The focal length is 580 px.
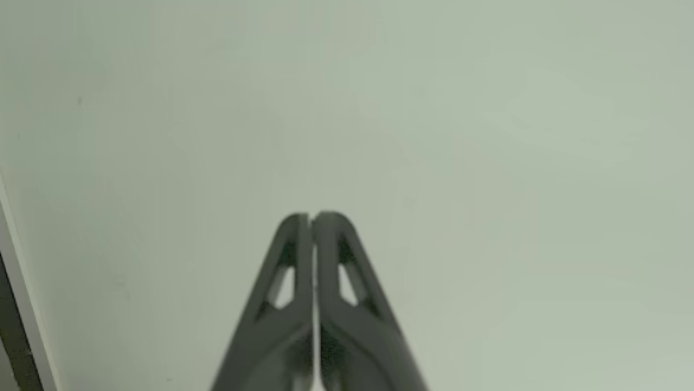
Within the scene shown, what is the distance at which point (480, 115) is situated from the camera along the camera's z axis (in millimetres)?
699

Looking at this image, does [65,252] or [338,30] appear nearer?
[338,30]

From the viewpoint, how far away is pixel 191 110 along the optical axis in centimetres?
68.5

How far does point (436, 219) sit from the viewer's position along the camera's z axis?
0.772 meters

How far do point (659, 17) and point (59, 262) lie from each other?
81.5 centimetres

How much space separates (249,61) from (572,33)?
36.1 centimetres

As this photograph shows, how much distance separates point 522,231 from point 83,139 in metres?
0.579

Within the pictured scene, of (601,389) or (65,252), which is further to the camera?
(601,389)

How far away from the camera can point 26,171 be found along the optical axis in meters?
0.718

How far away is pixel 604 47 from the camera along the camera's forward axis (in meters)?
0.659

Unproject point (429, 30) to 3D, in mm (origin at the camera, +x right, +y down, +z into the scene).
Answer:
(91, -184, 645)

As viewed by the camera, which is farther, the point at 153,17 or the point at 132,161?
the point at 132,161

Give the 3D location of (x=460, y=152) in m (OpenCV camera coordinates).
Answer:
(0.139, -0.054, 0.723)

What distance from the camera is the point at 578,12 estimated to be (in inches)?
25.12

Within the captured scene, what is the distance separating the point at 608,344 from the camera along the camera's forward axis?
0.885m

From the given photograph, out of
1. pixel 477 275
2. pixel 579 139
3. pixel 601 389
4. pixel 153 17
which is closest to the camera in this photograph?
pixel 153 17

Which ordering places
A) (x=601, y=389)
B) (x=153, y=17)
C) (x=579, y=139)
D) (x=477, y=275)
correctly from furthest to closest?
(x=601, y=389), (x=477, y=275), (x=579, y=139), (x=153, y=17)

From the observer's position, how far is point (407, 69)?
0.668 m

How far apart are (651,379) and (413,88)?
0.618 meters

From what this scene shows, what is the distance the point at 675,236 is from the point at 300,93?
0.526 metres

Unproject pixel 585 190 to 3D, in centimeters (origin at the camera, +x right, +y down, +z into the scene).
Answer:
(30.0, -0.7, 75.1)

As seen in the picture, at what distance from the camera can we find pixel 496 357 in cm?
89.6

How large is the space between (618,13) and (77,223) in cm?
71.2
